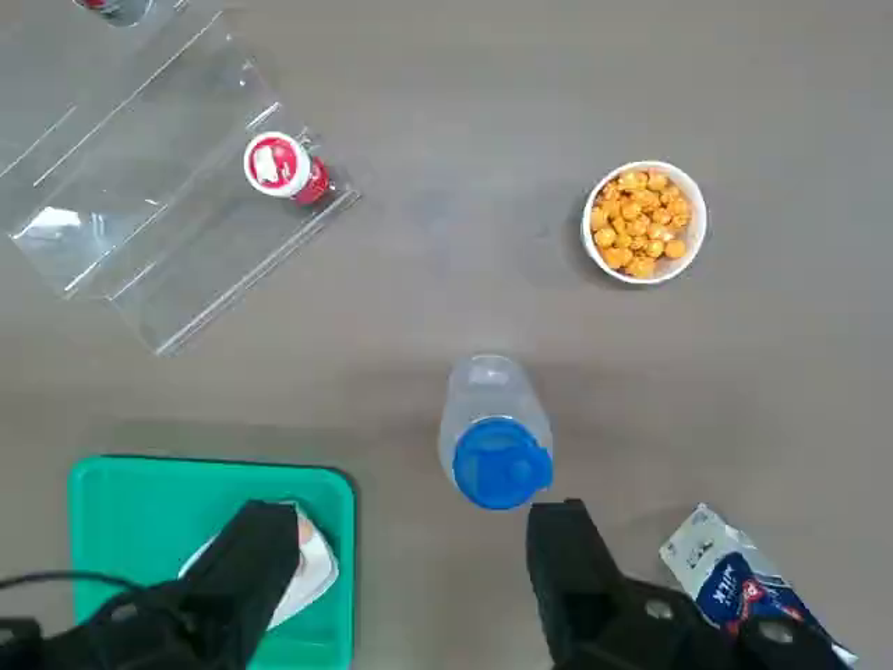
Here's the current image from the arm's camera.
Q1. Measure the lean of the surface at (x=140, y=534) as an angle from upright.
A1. 89 degrees

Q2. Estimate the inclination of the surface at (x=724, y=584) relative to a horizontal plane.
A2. 81 degrees

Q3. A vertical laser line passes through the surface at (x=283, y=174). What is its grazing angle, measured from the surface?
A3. 86 degrees

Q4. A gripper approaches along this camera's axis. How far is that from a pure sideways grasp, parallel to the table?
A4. 82 degrees

